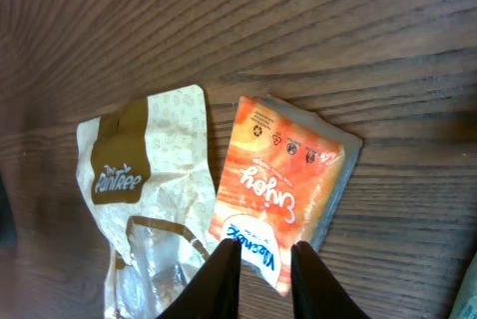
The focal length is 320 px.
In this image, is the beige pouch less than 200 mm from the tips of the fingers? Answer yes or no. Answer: Yes
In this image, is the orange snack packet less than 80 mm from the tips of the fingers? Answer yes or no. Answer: Yes
